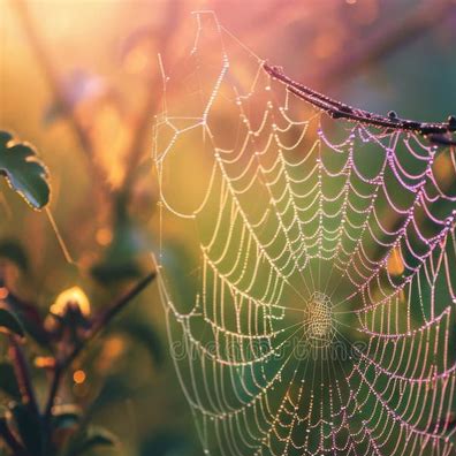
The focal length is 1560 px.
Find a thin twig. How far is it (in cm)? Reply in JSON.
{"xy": [90, 336], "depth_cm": 81.1}
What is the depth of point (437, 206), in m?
0.937
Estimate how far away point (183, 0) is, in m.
0.996
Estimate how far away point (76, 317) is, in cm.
81.2
